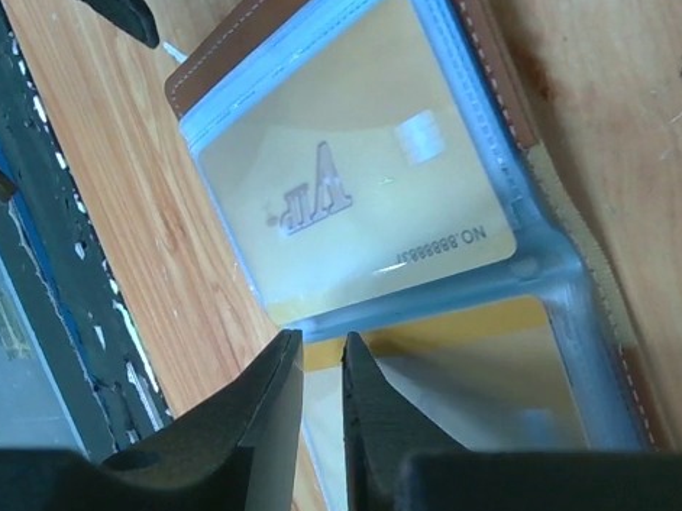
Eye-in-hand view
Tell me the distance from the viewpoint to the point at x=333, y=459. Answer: about 17.5 centimetres
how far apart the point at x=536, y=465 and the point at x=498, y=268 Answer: about 9.2 centimetres
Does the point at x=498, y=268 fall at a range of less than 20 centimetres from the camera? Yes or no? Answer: yes
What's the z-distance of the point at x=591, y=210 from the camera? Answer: about 11.8 centimetres
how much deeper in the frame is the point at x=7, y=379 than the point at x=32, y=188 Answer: about 12.9 centimetres
